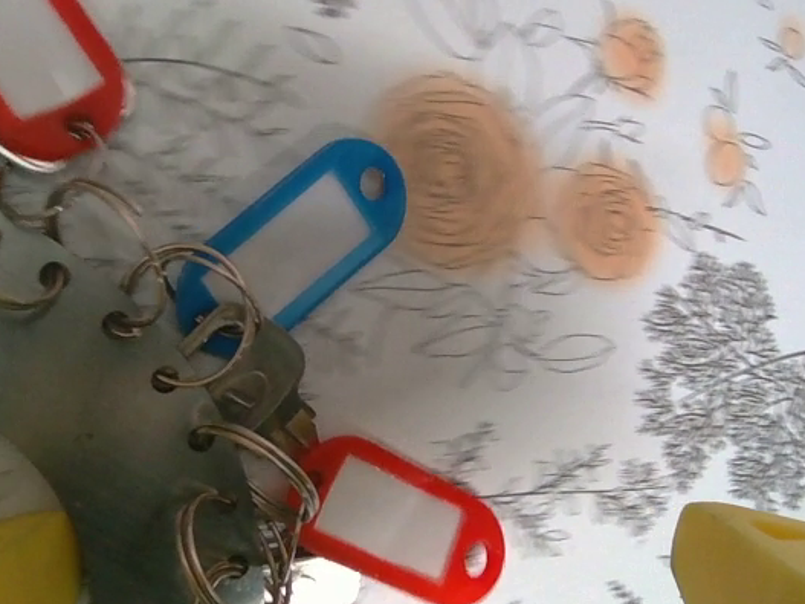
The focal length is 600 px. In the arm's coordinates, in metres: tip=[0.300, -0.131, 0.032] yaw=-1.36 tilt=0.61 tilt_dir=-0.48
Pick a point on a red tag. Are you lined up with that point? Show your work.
Red tag: at (394, 522)
Spot straight below the gripper: (334, 501)
Gap right in the image ≈ 0.013 m
Gap up in the image ≈ -0.006 m
Image right, in the arm's axes = (cos(yaw), sin(yaw)) = (cos(-1.36), sin(-1.36)) = (0.209, -0.978)
Image up, in the arm's axes = (-sin(yaw), cos(yaw)) = (0.978, 0.209)
Move = gap right × image right + gap up × image up = 0.013 × (0.209, -0.978) + (-0.006) × (0.978, 0.209) = (-0.003, -0.014) m
Target = tip + move = (0.300, -0.131) + (-0.003, -0.014) = (0.297, -0.145) m
Length of the move = √((-0.003)² + (-0.014)²) = 0.014 m
Lined up (within 0.02 m)? 0.014 < 0.02, so yes
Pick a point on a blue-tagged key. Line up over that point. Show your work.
Blue-tagged key: at (330, 216)
Spot straight below the gripper: (334, 501)
Gap right in the image ≈ 0.000 m
Gap up in the image ≈ 0.053 m
Image right, in the arm's axes = (cos(yaw), sin(yaw)) = (cos(-1.36), sin(-1.36)) = (0.209, -0.978)
Image up, in the arm's axes = (-sin(yaw), cos(yaw)) = (0.978, 0.209)
Move = gap right × image right + gap up × image up = 0.000 × (0.209, -0.978) + 0.053 × (0.978, 0.209) = (0.052, 0.011) m
Target = tip + move = (0.300, -0.131) + (0.052, 0.011) = (0.352, -0.120) m
Length of the move = √(0.052² + 0.011²) = 0.053 m
Lined up before the move (within 0.02 m)? 0.053 ≥ 0.02, so no
